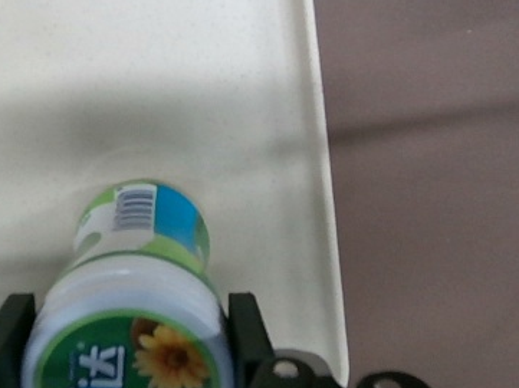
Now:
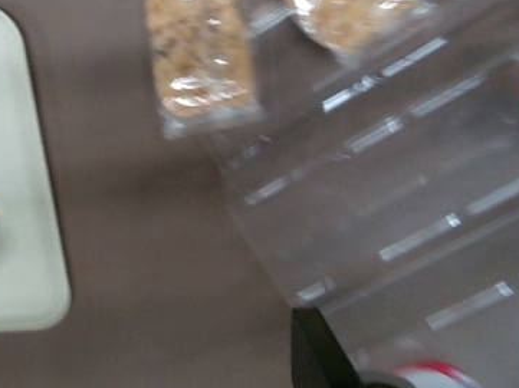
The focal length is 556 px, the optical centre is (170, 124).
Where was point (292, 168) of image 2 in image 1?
out of view
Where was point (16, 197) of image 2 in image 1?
[244, 176]
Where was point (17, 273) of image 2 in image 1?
hidden
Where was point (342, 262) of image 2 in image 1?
out of view
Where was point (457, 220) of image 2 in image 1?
out of view
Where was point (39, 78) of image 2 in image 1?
out of view
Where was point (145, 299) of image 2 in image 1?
[487, 370]
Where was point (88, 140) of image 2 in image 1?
[398, 46]
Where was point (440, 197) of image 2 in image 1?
out of view
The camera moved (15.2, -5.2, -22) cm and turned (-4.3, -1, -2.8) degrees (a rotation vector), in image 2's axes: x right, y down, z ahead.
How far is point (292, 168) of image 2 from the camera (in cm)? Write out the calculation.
In image 1: out of view, so can't triangulate
Estimated depth: about 41.5 cm
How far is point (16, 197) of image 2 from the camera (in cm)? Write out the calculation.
In image 1: (244, 176)
Lens distortion: small
Without the rotation = (244, 176) rotated by (4.3, 1, 2.8) degrees = (252, 138)
Parallax in x = 252 - 16 = 236 px
Pixels from centre = 252 - 170 = 82 px
Depth = (focal length * move right - pixels from centre * move ahead) / parallax = (556 * 15.2 - 82 * (-22)) / 236 = (8451.2 - (-1804)) / 236 = 10255.2 / 236 = 43.5 cm
